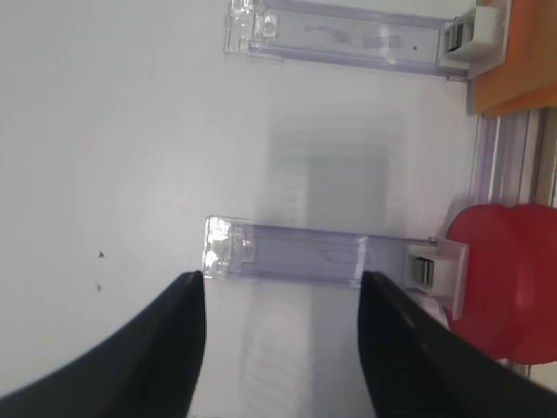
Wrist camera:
Query: Should the cheese at (519, 52) be slid right or left to be centred horizontally, assuming the camera doesn't move?
Result: Left.
Query: Compared to the tomato slices at (509, 279), which way vertically is the cheese at (519, 52) in the image, down or up?
Result: Up.
Query: From the camera's view, is the tomato slices at (509, 279) to the right of my hand? True or false?
Result: True.
